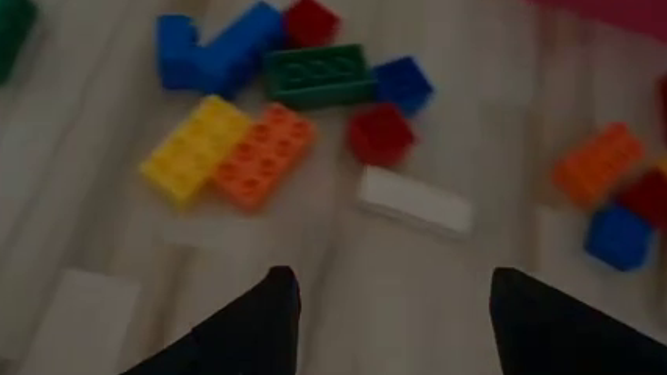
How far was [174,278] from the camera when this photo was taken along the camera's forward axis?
282mm

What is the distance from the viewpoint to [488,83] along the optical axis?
1.228ft

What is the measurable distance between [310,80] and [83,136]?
0.14 meters

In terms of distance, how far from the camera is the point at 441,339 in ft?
0.95

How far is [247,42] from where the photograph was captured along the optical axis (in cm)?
31.5

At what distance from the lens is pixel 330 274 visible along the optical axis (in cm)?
29.7

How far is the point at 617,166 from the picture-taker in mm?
338

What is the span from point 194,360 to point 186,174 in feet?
0.76

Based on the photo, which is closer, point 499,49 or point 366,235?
point 366,235

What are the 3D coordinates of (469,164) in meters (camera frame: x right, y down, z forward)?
(0.093, -0.015, 0.343)

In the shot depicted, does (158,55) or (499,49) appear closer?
(158,55)

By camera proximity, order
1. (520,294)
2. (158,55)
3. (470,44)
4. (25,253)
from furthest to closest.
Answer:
(470,44) → (158,55) → (25,253) → (520,294)

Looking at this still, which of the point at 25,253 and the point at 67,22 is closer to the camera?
the point at 25,253

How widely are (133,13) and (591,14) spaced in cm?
35.7

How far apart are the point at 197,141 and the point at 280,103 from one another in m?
0.06

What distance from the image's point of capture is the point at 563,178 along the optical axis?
0.34 meters

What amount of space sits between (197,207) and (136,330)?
7.6cm

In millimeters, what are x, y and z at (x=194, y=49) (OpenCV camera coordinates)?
(-82, -82, 307)

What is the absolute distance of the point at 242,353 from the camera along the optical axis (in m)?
0.07

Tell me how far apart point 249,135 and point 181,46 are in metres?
0.07

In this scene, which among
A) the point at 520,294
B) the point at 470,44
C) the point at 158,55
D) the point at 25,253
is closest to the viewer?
the point at 520,294

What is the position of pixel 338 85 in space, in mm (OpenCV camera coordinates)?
(3, -64, 322)

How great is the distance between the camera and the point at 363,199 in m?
0.30
